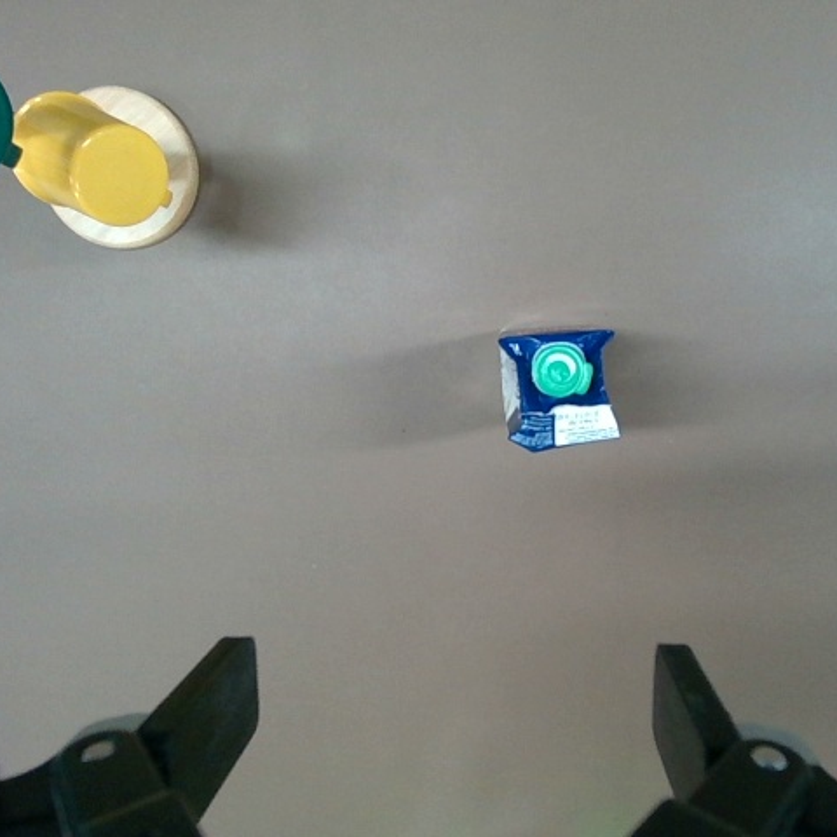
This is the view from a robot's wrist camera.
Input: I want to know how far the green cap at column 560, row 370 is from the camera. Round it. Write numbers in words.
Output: Sixteen inches
